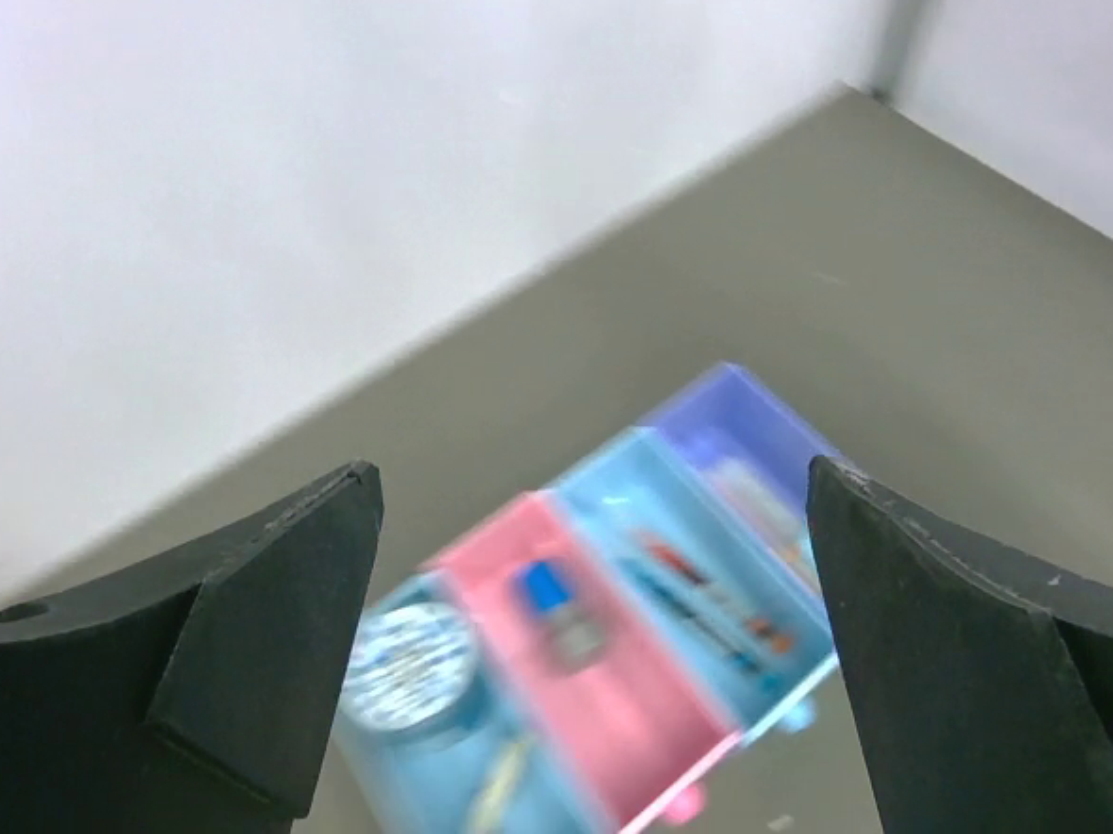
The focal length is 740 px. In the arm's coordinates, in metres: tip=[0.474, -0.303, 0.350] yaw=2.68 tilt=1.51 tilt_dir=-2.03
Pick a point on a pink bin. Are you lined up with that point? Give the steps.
Pink bin: at (636, 729)
Going straight down, the gripper lands at: (626, 763)
Gap right in the image ≈ 0.006 m
Gap up in the image ≈ 0.017 m
Image right, in the arm's axes = (cos(yaw), sin(yaw)) = (cos(2.68), sin(2.68)) = (-0.895, 0.445)
Image up, in the arm's axes = (-sin(yaw), cos(yaw)) = (-0.445, -0.895)
Move = gap right × image right + gap up × image up = 0.006 × (-0.895, 0.445) + 0.017 × (-0.445, -0.895) = (-0.013, -0.013) m
New position = tip + move = (0.474, -0.303) + (-0.013, -0.013) = (0.461, -0.316) m
Distance to move = √((-0.013)² + (-0.013)²) = 0.018 m
Lined up (within 0.02 m)? 0.018 < 0.02, so yes
